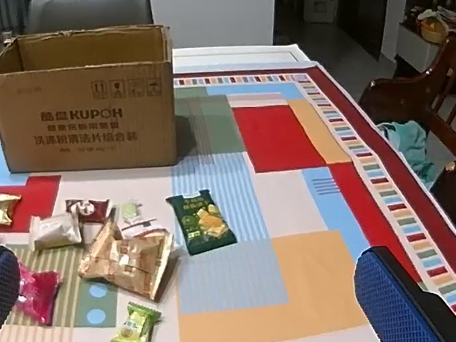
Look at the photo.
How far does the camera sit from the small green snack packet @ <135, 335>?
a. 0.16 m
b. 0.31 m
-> b
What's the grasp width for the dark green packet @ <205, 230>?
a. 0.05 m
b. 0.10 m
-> a
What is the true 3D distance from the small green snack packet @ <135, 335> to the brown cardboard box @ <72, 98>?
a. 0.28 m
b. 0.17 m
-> a
